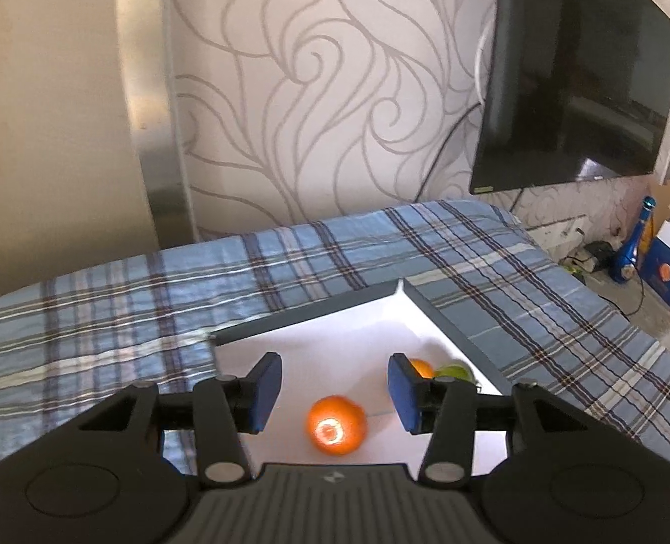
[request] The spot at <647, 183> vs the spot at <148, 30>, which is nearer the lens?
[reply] the spot at <148, 30>
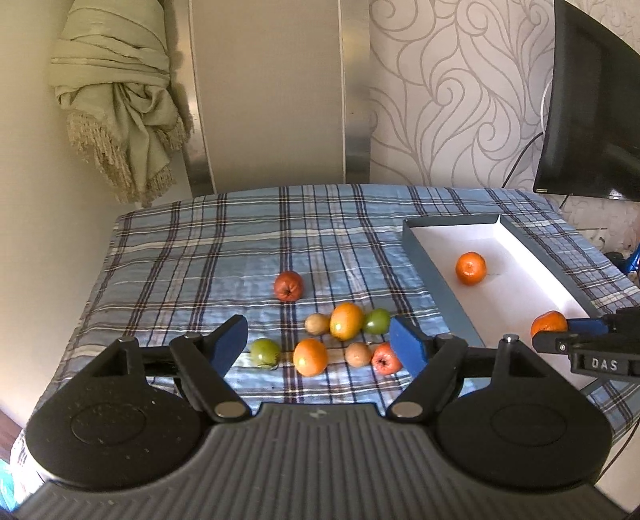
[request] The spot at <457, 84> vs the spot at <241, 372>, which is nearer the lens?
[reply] the spot at <241, 372>
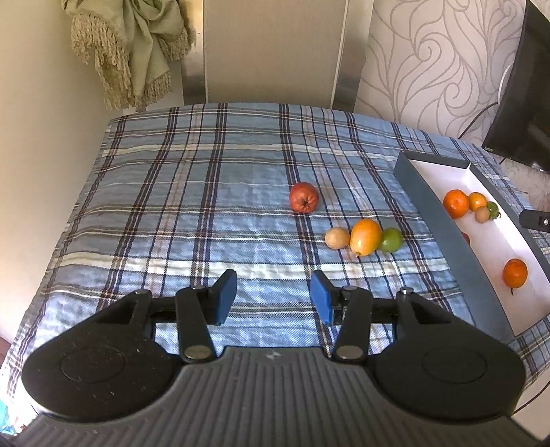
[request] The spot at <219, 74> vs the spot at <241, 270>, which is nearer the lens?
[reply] the spot at <241, 270>
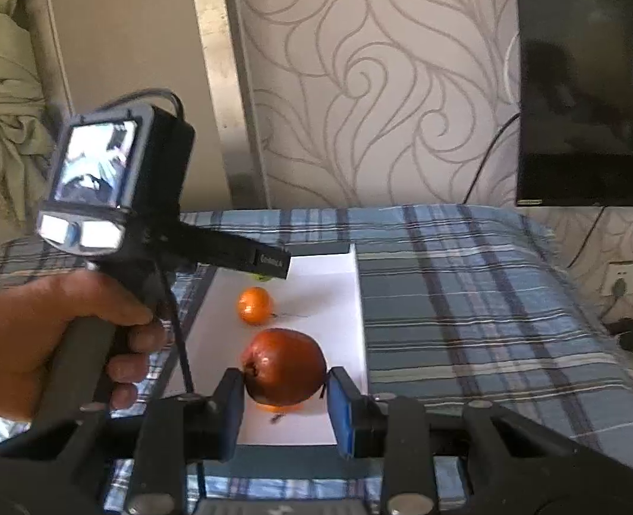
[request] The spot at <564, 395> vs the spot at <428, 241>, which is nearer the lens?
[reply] the spot at <564, 395>
